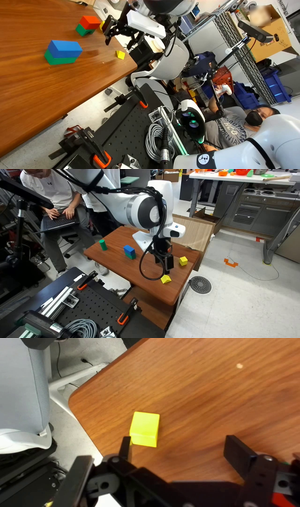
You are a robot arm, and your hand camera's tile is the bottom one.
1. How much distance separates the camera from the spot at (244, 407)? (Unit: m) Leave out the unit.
0.175
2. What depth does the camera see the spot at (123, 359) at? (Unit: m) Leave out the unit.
0.186
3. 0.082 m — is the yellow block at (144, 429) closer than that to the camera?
nope
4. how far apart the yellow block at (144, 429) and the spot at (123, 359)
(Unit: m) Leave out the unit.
0.079
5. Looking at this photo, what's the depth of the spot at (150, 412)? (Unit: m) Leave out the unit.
0.196
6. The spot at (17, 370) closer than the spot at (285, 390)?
nope
